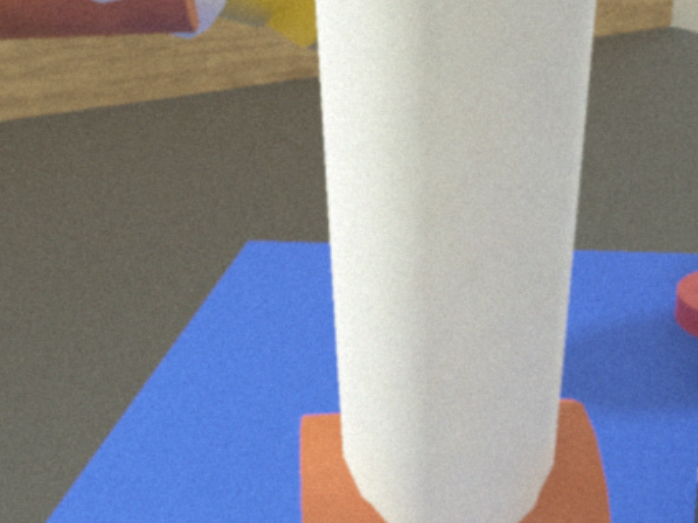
Query: Compute the depth of point (601, 495) in camera coordinates. Give it in metres. Answer in a sentence.
Result: The camera is separated from point (601, 495) by 0.380 m.
Query: What's the depth of point (434, 416) in this frame in metres? Answer in a sentence.
Result: Point (434, 416) appears at a camera distance of 0.341 m.
Query: Is point (495, 307) more in the foreground than point (149, 345)?
Result: yes
Query: Estimate how far from the lens point (477, 419) is. Give it in metres. Answer in a sentence.
Result: The photo places point (477, 419) at a depth of 0.342 m.
Query: Camera-to-point (637, 520) range in metres? Answer in a sentence.
Result: The distance from the camera to point (637, 520) comes out to 0.669 m.
Query: Find the distance between point (520, 456) and the camera. Give it in metres. Answer in a sentence.
Result: Looking through the camera, point (520, 456) is about 0.359 m away.
